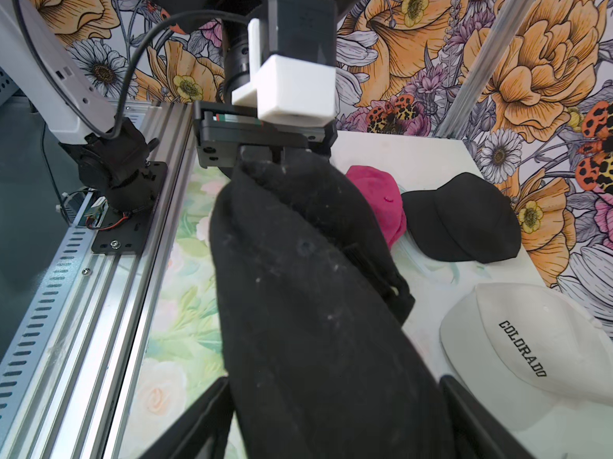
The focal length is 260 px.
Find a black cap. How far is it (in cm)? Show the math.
Position in the image: (462, 224)
Opposite edges: (411, 233), (512, 209)
Apparent size = √((512 − 411)² + (233 − 209)²) = 104 px
Actual size ≈ 19.3 cm
Depth = focal length × actual size / apparent size = 260 × 19.3 / 104 = 48.2 cm
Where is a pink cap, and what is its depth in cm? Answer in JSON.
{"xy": [374, 182], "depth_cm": 49.9}
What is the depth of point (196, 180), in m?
0.52
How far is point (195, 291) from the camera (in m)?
0.40
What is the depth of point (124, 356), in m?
0.34
